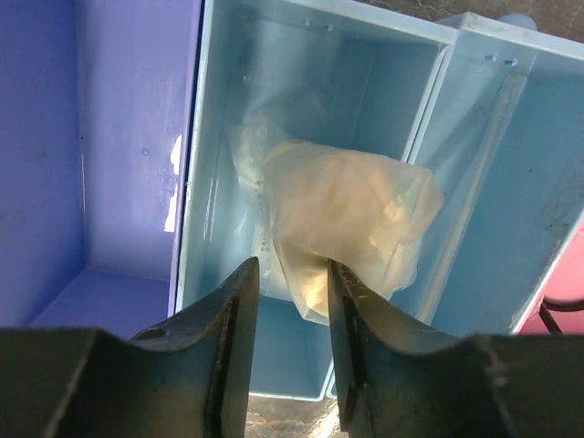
Relative to the camera, pixel (511, 119) sits at a depth of 18 centimeters.
Of the two, pixel (399, 176) and pixel (564, 199), the one nearest the camera is pixel (399, 176).
The camera sees pixel (372, 376) at a depth of 7 centimeters.
The camera sees pixel (493, 62) at a depth of 16 centimeters.
The camera sees pixel (312, 280) at a depth of 14 centimeters.
The camera sees pixel (405, 67) at a depth of 13 centimeters.
